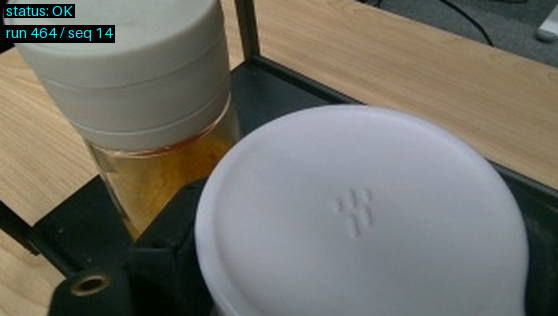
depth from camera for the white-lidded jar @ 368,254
5.5 cm

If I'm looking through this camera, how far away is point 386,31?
36.3 cm

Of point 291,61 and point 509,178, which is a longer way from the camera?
point 291,61

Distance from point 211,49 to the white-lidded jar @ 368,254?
8.1 cm

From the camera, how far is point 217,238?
6.1 cm

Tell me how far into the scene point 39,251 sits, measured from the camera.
22.0 cm

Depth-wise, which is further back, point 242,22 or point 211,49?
point 242,22

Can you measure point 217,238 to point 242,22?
26.1 cm

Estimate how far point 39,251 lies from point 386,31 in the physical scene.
31.7 cm

